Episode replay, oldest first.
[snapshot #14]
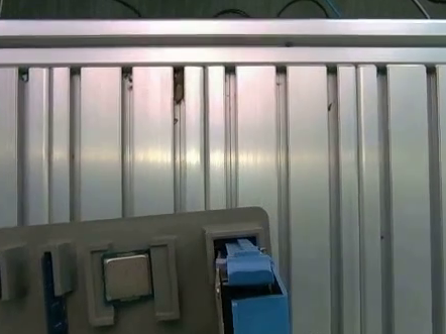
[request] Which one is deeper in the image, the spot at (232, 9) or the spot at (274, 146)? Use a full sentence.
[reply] Between the spot at (274, 146) and the spot at (232, 9), the more distant from the lens is the spot at (232, 9).
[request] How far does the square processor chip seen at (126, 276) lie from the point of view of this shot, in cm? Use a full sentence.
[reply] From the lens, the square processor chip seen at (126, 276) is about 28.2 centimetres away.
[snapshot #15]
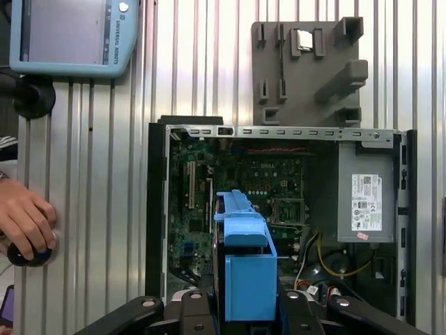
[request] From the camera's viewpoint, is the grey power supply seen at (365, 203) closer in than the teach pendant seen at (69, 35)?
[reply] Yes.
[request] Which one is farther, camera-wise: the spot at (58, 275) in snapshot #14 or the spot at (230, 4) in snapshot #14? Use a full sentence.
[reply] Between the spot at (58, 275) in snapshot #14 and the spot at (230, 4) in snapshot #14, the greater distance from the camera belongs to the spot at (230, 4) in snapshot #14.
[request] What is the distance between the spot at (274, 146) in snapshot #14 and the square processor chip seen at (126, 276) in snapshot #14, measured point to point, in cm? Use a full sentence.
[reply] Taking depth into account, the spot at (274, 146) in snapshot #14 and the square processor chip seen at (126, 276) in snapshot #14 are 14.7 centimetres apart.
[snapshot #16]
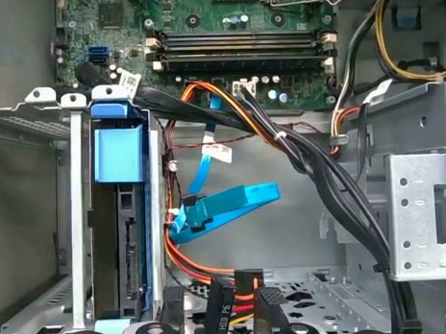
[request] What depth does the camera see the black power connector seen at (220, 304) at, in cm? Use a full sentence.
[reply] Seen from the camera, the black power connector seen at (220, 304) lies at a depth of 16.6 centimetres.
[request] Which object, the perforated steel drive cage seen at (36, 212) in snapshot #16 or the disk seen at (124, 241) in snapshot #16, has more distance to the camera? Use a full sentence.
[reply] Comparing the disk seen at (124, 241) in snapshot #16 and the perforated steel drive cage seen at (36, 212) in snapshot #16, the more distant object is the perforated steel drive cage.
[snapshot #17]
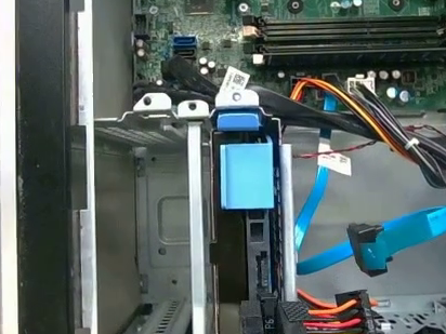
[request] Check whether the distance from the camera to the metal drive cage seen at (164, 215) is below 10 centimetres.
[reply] No.
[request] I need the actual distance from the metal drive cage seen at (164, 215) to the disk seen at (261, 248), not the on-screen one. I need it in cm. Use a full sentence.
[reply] Taking depth into account, the metal drive cage seen at (164, 215) and the disk seen at (261, 248) are 16.5 centimetres apart.
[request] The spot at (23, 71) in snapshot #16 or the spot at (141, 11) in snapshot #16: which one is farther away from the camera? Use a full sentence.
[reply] Measured from the camera, the farther of the spot at (23, 71) in snapshot #16 and the spot at (141, 11) in snapshot #16 is the spot at (141, 11) in snapshot #16.
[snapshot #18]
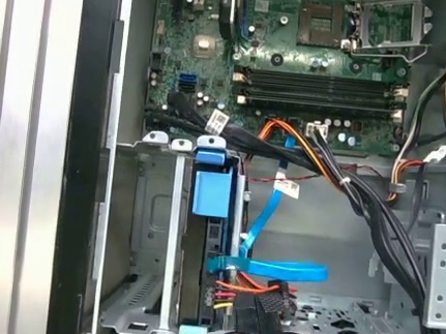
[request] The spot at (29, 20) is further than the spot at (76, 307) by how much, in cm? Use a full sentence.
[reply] The distance from the camera to the spot at (29, 20) minus the distance to the spot at (76, 307) comes out to 18.5 centimetres.
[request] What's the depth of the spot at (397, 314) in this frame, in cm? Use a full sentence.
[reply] The spot at (397, 314) has a depth from the camera of 36.7 centimetres.
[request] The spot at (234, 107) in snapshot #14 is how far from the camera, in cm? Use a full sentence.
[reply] The distance from the camera to the spot at (234, 107) in snapshot #14 is 31.9 centimetres.
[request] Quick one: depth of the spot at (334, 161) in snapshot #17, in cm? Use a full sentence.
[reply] From the look of it, the spot at (334, 161) in snapshot #17 is 26.5 centimetres from the camera.
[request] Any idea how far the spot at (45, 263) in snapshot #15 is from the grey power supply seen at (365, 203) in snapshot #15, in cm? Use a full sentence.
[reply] A string stretched from the spot at (45, 263) in snapshot #15 to the grey power supply seen at (365, 203) in snapshot #15 would measure 56.3 centimetres.
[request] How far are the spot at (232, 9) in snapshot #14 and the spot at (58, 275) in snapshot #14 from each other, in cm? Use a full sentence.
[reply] As the crow flies, the spot at (232, 9) in snapshot #14 to the spot at (58, 275) in snapshot #14 is 108.4 centimetres.
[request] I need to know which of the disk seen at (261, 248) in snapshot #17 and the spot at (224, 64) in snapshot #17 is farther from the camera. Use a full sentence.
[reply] Depth comparison of the disk seen at (261, 248) in snapshot #17 and the spot at (224, 64) in snapshot #17: the farther is the spot at (224, 64) in snapshot #17.
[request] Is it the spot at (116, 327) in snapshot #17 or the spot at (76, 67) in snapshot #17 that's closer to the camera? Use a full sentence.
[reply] Of the spot at (116, 327) in snapshot #17 and the spot at (76, 67) in snapshot #17, the one in front from the camera's view is the spot at (76, 67) in snapshot #17.
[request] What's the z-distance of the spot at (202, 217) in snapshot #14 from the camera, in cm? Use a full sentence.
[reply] Relative to the camera, the spot at (202, 217) in snapshot #14 sits at a depth of 29.7 centimetres.
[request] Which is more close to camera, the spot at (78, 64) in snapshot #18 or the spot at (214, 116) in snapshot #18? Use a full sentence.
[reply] Between the spot at (78, 64) in snapshot #18 and the spot at (214, 116) in snapshot #18, the lens is nearest to the spot at (78, 64) in snapshot #18.
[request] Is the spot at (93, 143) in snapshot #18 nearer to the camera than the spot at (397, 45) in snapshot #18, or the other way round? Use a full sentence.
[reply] Of the spot at (93, 143) in snapshot #18 and the spot at (397, 45) in snapshot #18, the one nearer the lens is the spot at (93, 143) in snapshot #18.
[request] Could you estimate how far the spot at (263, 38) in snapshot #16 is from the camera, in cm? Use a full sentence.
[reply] The estimated depth of the spot at (263, 38) in snapshot #16 from the camera is 32.6 centimetres.
